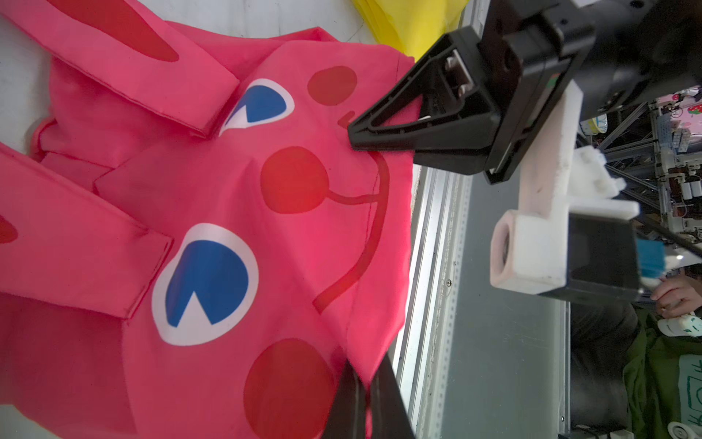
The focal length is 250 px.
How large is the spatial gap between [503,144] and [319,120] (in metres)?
0.105

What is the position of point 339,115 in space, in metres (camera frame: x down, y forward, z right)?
(-0.061, 0.154, -0.012)

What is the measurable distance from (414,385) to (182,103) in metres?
0.364

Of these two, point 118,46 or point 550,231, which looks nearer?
point 550,231

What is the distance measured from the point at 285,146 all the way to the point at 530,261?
133 mm

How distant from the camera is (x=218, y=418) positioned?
10.5 centimetres

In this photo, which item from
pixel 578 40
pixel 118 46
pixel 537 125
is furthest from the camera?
pixel 118 46

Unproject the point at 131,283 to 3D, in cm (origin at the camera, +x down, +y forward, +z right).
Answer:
(3.2, 12.8, -11.9)

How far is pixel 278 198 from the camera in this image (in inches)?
4.87

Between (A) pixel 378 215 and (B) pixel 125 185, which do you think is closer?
(A) pixel 378 215

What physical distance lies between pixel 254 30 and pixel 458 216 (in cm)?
35.1

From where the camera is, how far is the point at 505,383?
449mm

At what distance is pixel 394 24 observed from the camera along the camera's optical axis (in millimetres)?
295

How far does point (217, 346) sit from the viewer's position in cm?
11.1

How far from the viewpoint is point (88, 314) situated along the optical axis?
12.6cm

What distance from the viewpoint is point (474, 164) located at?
0.144 meters

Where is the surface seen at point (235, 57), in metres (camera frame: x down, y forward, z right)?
(-0.111, 0.181, -0.091)

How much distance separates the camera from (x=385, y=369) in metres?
0.074

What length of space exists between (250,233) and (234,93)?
0.353 ft

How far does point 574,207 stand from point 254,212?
0.153 m

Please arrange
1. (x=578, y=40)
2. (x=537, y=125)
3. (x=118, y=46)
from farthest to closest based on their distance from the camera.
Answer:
(x=118, y=46) > (x=537, y=125) > (x=578, y=40)

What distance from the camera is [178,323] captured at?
0.113m

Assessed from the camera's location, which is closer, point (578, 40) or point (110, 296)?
point (578, 40)
